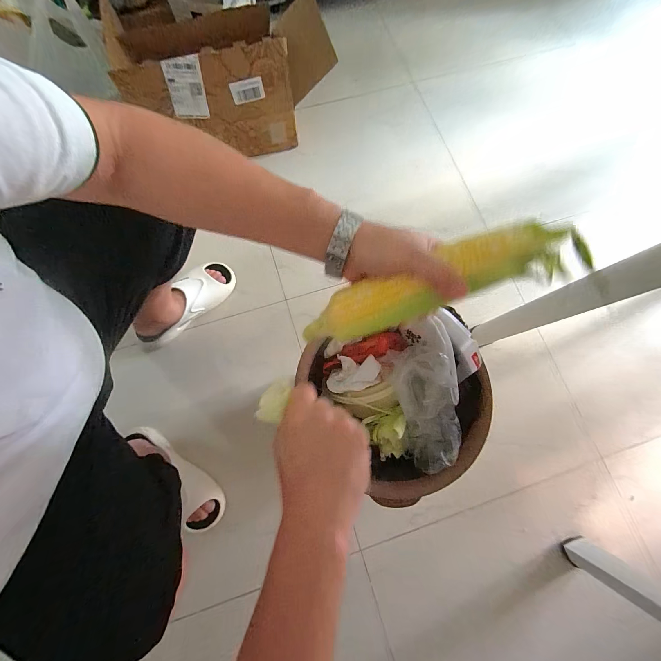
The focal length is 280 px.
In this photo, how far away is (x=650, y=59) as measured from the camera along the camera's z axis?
1.002 m

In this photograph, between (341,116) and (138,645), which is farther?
(341,116)

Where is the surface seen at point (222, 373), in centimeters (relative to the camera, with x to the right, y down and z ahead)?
(-27.4, 10.9, 71.0)

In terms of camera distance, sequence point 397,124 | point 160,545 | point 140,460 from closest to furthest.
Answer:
point 160,545 < point 140,460 < point 397,124

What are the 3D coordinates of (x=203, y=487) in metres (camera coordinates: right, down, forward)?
(-0.273, 0.338, 0.601)

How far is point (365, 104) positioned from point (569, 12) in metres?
0.867

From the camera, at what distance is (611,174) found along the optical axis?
35.51 inches

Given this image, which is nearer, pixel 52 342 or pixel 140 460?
pixel 52 342

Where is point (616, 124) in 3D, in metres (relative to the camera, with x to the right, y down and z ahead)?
(0.960, -0.692, 0.938)

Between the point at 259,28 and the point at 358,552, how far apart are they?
128.7 centimetres

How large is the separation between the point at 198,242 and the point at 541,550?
1069 mm

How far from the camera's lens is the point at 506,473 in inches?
25.57

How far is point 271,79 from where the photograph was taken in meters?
0.663

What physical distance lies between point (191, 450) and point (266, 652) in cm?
55.4

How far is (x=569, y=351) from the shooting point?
2.356ft

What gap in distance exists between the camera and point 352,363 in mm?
464

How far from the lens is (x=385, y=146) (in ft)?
2.998

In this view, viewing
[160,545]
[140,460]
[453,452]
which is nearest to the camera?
[160,545]

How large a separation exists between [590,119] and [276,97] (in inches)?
38.72

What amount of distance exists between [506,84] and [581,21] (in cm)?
54.8

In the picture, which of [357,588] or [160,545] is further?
[357,588]

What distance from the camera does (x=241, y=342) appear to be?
71.6 centimetres

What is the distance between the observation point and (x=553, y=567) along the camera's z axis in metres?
0.601
